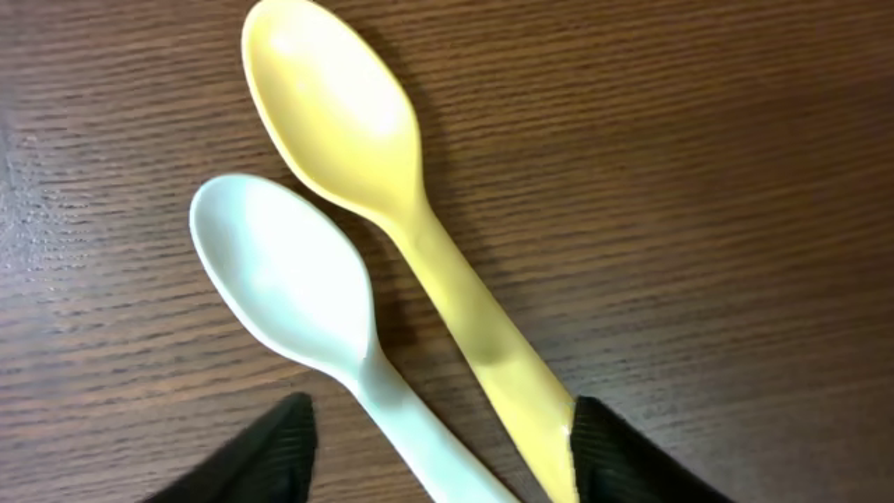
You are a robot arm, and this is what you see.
> right or left: gripper position relative to the white spoon at (x=281, y=259) in the photo?
Right
> Would the yellow spoon at (x=327, y=92) be too far for the gripper if its fingertips can move just 6 centimetres? Reply YES or NO.
YES
> Is the yellow spoon at (x=327, y=92) down or up from the white spoon at (x=281, y=259), going by the image?
Up
